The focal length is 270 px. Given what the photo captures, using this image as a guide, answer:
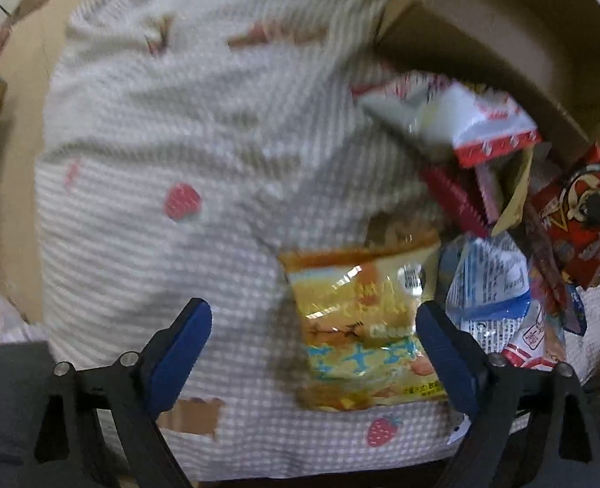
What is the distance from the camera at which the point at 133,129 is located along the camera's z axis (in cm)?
14.4

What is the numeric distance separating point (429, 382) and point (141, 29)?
1.082 feet

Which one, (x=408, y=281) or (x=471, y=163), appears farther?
(x=408, y=281)

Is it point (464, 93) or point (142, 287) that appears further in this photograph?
point (142, 287)

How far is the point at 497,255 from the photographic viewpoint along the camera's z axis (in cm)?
11.0

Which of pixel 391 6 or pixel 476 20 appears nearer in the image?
pixel 476 20

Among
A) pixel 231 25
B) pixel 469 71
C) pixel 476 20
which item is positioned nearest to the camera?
pixel 476 20

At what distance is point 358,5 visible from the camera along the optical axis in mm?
161

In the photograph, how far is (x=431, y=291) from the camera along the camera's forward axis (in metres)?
0.128

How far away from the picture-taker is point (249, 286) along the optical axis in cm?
16.1

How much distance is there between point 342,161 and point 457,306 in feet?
0.359

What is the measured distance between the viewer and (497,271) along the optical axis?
112mm

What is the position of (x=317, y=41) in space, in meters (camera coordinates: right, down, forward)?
(0.011, -0.148, 0.161)

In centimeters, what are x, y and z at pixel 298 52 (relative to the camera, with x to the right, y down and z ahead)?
(-0.2, -13.5, 15.9)

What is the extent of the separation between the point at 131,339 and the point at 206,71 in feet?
0.588

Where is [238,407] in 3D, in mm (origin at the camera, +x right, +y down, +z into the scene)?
(-40, 105, 149)

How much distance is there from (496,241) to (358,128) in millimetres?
111

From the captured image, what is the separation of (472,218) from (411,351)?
0.239 feet

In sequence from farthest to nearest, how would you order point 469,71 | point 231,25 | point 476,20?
point 231,25 > point 469,71 > point 476,20

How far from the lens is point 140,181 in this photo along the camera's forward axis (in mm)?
149

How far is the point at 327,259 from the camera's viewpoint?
0.151m

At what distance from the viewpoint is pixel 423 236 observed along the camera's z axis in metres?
0.135

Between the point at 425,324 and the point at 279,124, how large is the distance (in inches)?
5.29
